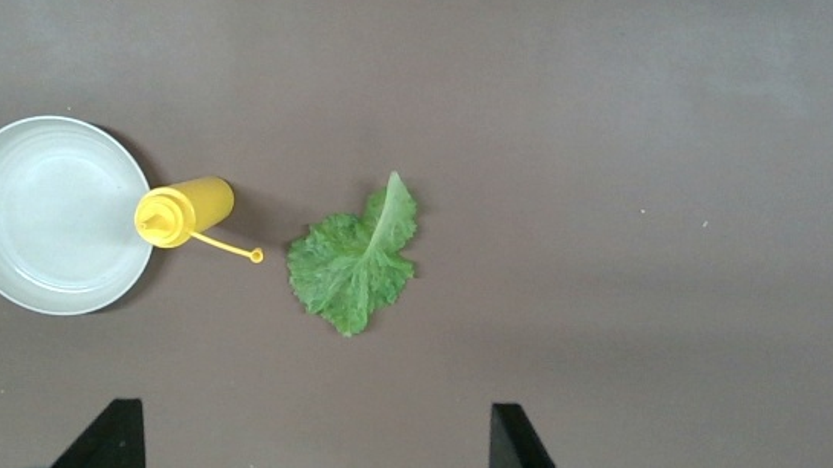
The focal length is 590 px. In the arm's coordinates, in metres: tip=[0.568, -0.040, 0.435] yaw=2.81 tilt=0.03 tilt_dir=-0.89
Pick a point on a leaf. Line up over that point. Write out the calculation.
Leaf: at (349, 271)
Going straight down, the gripper lands at: (357, 217)
Error right in the picture ≈ -0.010 m
Error up in the picture ≈ -0.052 m
Picture right, in the arm's axes = (cos(yaw), sin(yaw)) = (cos(2.81), sin(2.81)) = (-0.946, 0.326)
Picture up, in the arm's axes = (-sin(yaw), cos(yaw)) = (-0.326, -0.946)
Move = error right * picture right + error up * picture up = -0.010 * (-0.946, 0.326) + (-0.052) * (-0.326, -0.946) = (0.026, 0.046) m
Target = tip + move = (0.568, -0.040) + (0.026, 0.046) = (0.594, 0.006) m
Length of the move = sqrt(0.026^2 + 0.046^2) = 0.053 m
Lined up already (within 0.02 m)? 0.053 >= 0.02, so no
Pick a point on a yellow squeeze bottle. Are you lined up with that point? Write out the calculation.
Yellow squeeze bottle: at (171, 214)
Going straight down, the gripper lands at: (357, 217)
Error right in the picture ≈ -0.137 m
Error up in the picture ≈ 0.024 m
Picture right, in the arm's axes = (cos(yaw), sin(yaw)) = (cos(2.81), sin(2.81)) = (-0.946, 0.326)
Picture up, in the arm's axes = (-sin(yaw), cos(yaw)) = (-0.326, -0.946)
Move = error right * picture right + error up * picture up = -0.137 * (-0.946, 0.326) + 0.024 * (-0.326, -0.946) = (0.122, -0.067) m
Target = tip + move = (0.568, -0.040) + (0.122, -0.067) = (0.690, -0.107) m
Length of the move = sqrt(0.122^2 + (-0.067)^2) = 0.139 m
Lined up (within 0.02 m)? 0.139 >= 0.02, so no
